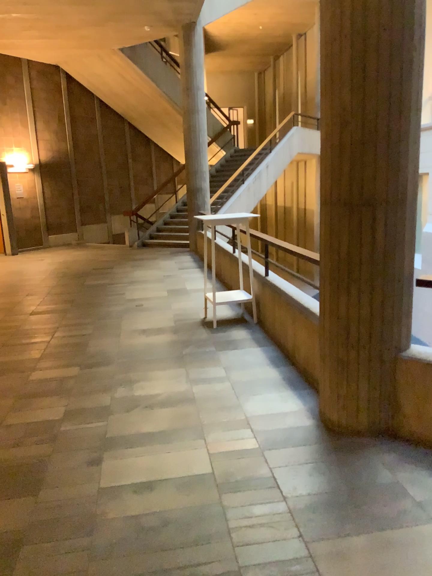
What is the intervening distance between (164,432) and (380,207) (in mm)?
1856

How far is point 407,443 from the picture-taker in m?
2.76

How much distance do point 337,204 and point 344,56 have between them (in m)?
0.77

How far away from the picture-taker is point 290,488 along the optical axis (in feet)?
7.81

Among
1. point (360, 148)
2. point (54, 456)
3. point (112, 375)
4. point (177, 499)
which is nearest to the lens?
point (177, 499)

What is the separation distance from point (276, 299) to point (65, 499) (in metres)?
2.62

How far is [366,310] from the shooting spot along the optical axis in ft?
8.84

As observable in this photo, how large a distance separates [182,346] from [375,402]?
2.13 metres

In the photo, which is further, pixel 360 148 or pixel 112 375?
pixel 112 375

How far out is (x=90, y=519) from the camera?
2.21 metres

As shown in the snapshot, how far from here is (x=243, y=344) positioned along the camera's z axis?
455 centimetres

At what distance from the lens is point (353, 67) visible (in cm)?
248

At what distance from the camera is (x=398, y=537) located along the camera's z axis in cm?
204

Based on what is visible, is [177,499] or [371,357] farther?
[371,357]

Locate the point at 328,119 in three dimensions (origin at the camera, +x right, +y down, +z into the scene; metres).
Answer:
(0.62, -0.89, 2.62)

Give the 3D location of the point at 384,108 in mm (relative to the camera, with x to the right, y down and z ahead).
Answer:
(879, -900, 2465)

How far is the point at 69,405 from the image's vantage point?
339 centimetres

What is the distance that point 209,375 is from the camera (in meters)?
3.83

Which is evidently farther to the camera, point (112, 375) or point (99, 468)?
point (112, 375)

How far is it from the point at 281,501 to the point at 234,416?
0.90 meters

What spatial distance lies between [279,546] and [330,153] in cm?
198

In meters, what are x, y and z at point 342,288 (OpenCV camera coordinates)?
(0.73, 0.04, 2.73)

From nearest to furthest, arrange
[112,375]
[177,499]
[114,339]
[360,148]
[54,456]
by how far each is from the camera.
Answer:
[177,499], [360,148], [54,456], [112,375], [114,339]
